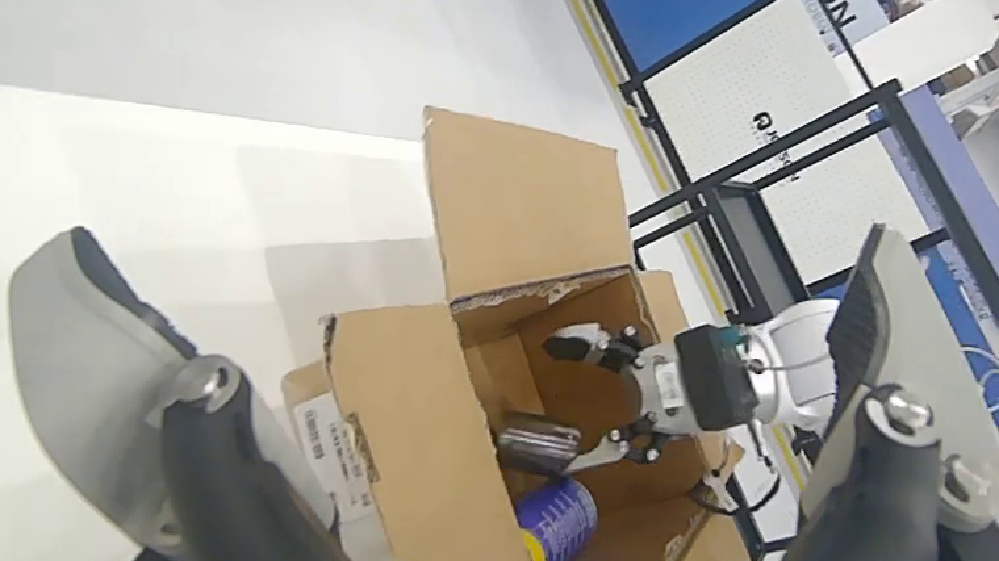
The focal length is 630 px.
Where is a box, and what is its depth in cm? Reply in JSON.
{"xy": [397, 410], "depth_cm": 28.2}
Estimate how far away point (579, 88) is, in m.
3.095
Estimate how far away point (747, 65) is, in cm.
324.3
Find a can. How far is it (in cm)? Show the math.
Location: (555, 515)
Edge pixels: (546, 485), (573, 560)
Size in the image = sqrt((573 - 546)**2 + (560 - 485)**2) = 80 px
Real size ~ 6.2 cm
Distance = focal length * real size / size in the image = 630 * 6.2 / 80 = 48.8 cm
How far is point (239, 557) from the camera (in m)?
0.063
